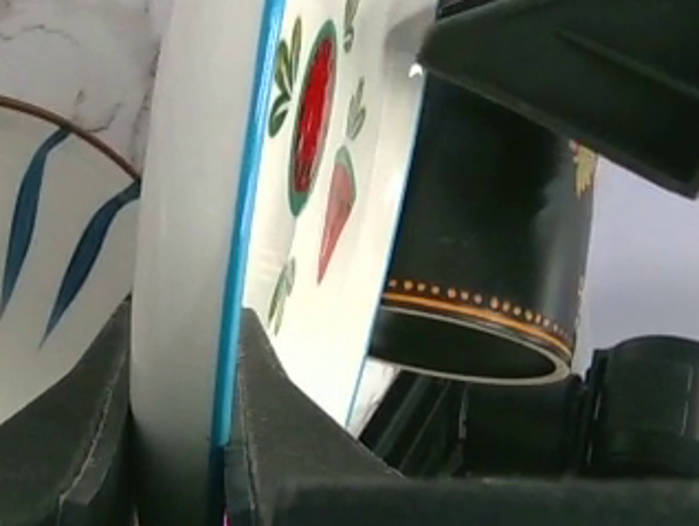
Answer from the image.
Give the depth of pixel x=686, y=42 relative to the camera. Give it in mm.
Approximately 224 mm.
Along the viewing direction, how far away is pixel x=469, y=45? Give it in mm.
Close to 240 mm.
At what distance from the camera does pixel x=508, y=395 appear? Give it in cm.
I'd estimate 47 cm.
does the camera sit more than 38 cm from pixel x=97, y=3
no
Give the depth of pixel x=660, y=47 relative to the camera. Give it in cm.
Somewhere near 23 cm.
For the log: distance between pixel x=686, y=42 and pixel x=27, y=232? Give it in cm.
17 cm or so.
